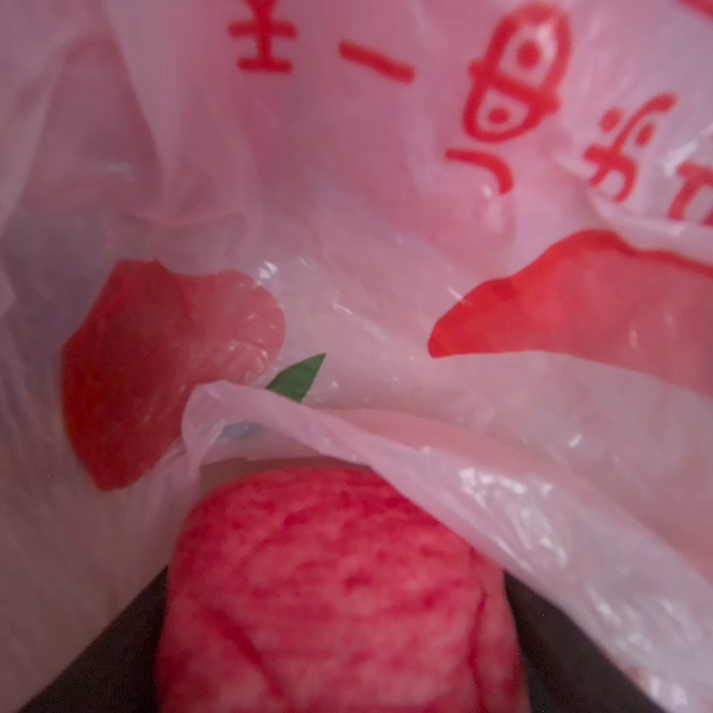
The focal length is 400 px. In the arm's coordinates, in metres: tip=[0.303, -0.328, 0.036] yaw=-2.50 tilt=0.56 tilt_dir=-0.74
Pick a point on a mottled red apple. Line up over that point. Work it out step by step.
Mottled red apple: at (338, 592)
Going straight down, the gripper lands at: (336, 578)
Error right in the picture ≈ 0.005 m
Error up in the picture ≈ 0.011 m (measured parallel to the ground, though from here the point appears below the landing spot)
Picture right, in the arm's axes = (cos(yaw), sin(yaw)) = (cos(-2.50), sin(-2.50)) = (-0.801, -0.598)
Picture up, in the arm's axes = (-sin(yaw), cos(yaw)) = (0.598, -0.801)
Move = error right × picture right + error up × picture up = 0.005 × (-0.801, -0.598) + 0.011 × (0.598, -0.801) = (0.003, -0.012) m
Goal = tip + move = (0.303, -0.328) + (0.003, -0.012) = (0.306, -0.340) m
Distance to move = √(0.003² + (-0.012)²) = 0.012 m
Lined up already (within 0.02 m)? 0.012 < 0.02, so yes
